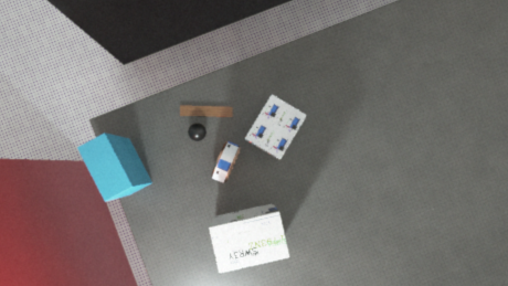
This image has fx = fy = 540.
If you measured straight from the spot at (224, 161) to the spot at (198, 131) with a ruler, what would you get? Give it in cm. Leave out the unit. 9.7
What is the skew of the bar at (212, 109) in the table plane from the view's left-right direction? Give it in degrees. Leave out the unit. 2
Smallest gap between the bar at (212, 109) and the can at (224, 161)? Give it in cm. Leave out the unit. 6.1
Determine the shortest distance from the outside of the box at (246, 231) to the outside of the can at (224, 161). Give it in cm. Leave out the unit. 6.8
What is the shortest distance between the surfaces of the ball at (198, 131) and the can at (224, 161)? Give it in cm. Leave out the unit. 4.6
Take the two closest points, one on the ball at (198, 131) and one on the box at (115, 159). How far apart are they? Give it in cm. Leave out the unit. 11.9
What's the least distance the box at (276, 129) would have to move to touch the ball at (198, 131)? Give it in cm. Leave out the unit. 8.4
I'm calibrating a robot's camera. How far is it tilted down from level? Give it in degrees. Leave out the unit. 87
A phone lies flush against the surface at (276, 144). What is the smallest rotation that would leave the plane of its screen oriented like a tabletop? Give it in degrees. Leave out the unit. 0
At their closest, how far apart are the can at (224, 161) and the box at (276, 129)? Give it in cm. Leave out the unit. 2.0
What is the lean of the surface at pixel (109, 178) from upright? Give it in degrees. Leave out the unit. 90
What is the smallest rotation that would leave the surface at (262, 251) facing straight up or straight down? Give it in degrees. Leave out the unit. 0
